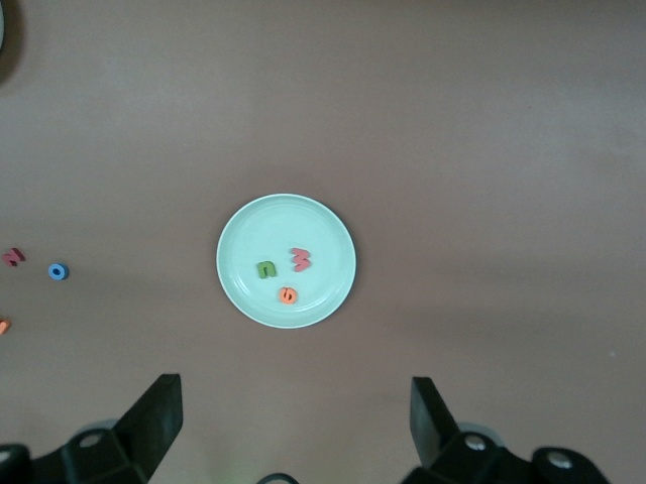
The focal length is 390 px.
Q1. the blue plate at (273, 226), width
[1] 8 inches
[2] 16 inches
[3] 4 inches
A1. 1

